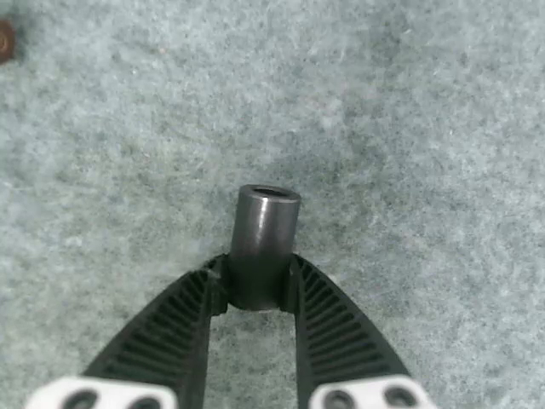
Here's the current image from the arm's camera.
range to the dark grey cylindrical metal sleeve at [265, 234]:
4.6 in
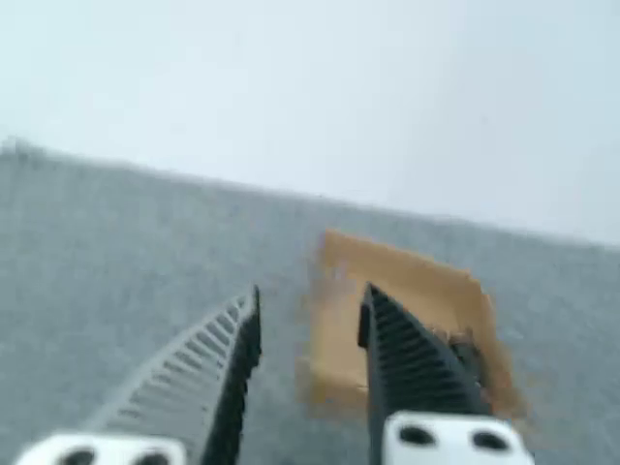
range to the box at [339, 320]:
13.6 in
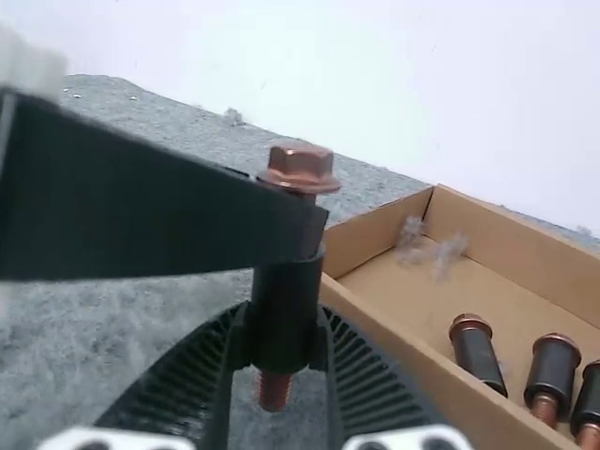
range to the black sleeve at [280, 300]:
4.5 in
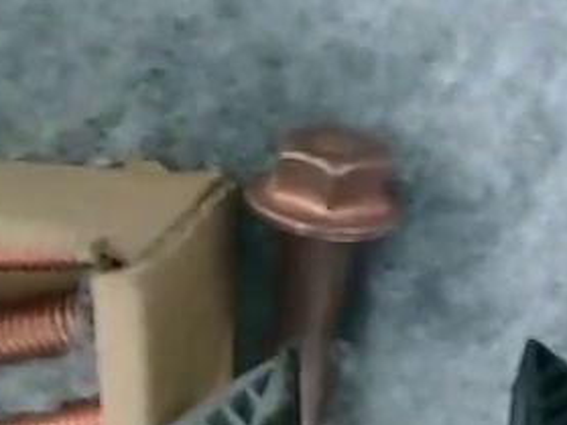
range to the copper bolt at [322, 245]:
5.0 in
